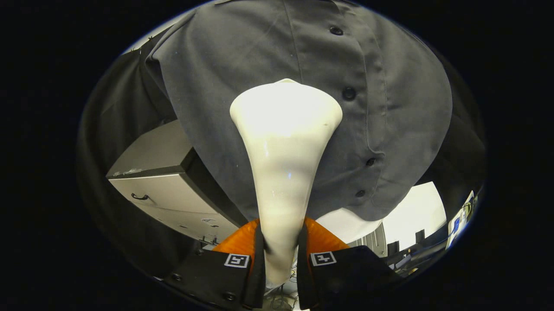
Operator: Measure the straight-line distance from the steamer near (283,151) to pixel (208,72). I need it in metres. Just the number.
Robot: 0.118
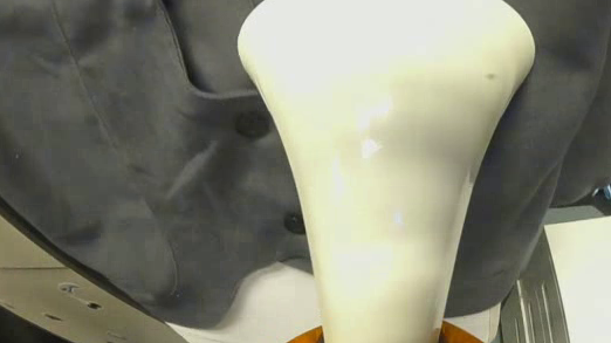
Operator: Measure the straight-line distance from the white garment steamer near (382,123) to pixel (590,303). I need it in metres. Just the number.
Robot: 0.512
